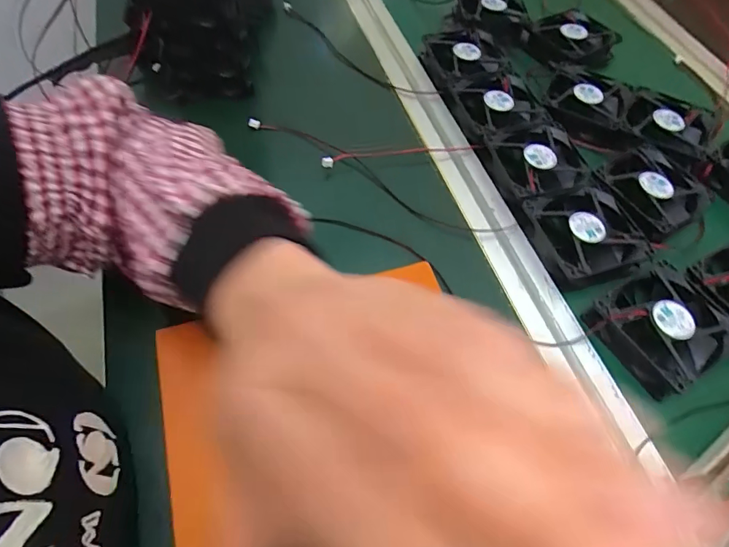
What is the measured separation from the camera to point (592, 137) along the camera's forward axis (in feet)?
1.452

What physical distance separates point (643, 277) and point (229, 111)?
431 mm

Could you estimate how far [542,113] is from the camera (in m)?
0.432

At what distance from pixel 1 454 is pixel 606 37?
631 mm

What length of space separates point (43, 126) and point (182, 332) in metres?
0.143

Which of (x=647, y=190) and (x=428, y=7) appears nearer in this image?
(x=647, y=190)

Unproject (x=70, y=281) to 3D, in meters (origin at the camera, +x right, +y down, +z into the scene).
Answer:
(-0.322, 0.009, 0.486)

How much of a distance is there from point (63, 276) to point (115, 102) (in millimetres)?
296

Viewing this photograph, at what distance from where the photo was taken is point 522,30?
20.40 inches

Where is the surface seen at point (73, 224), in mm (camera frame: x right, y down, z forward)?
(-165, -28, 252)

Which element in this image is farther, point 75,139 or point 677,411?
point 677,411

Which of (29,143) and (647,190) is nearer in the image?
(29,143)

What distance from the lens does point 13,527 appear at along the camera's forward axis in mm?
185

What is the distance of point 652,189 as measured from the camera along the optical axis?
0.380 m

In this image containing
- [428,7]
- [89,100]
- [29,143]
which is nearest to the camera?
[29,143]

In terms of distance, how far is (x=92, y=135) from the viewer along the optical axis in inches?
9.91

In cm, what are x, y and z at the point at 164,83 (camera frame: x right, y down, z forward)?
(-21.2, -20.1, 46.9)

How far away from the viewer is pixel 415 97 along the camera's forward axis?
1.516ft

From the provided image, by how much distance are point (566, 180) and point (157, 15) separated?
38.6cm

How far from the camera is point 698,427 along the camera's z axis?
12.10 inches

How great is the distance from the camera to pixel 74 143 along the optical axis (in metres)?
0.247

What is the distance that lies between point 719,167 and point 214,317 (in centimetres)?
46.6

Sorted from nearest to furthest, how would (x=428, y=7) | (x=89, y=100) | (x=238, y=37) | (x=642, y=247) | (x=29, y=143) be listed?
(x=29, y=143) → (x=89, y=100) → (x=642, y=247) → (x=238, y=37) → (x=428, y=7)
